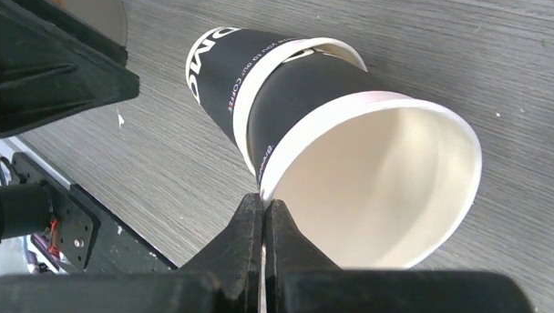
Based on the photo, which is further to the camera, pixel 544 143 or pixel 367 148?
pixel 544 143

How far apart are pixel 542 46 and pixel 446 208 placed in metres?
0.127

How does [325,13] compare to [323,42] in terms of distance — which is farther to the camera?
[325,13]

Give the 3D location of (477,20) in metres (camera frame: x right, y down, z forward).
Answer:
(0.117, -0.079, 0.230)

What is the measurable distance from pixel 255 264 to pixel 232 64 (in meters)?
0.148

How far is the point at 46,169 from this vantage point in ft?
1.646

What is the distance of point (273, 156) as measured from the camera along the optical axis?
0.137 m

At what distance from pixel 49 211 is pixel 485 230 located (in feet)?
1.521

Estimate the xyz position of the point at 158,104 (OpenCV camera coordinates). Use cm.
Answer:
(-11.5, -5.1, 38.1)

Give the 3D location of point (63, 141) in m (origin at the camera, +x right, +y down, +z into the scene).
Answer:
(-0.261, -0.018, 0.477)

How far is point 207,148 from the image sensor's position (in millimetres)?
348

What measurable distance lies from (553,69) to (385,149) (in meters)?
0.119

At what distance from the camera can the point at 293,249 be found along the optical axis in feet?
0.308

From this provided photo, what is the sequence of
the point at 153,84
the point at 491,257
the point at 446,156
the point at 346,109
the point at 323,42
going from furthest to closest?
the point at 153,84
the point at 491,257
the point at 323,42
the point at 446,156
the point at 346,109

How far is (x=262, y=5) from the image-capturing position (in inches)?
12.25

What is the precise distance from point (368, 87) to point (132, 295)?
0.121 meters

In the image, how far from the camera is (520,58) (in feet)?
0.718

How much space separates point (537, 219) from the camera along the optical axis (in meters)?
0.217

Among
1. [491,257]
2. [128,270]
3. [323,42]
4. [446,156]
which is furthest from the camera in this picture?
[128,270]

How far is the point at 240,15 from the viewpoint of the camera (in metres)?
0.324

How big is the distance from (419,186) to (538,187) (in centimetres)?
10.1

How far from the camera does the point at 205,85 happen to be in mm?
237

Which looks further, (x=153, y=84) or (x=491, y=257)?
(x=153, y=84)
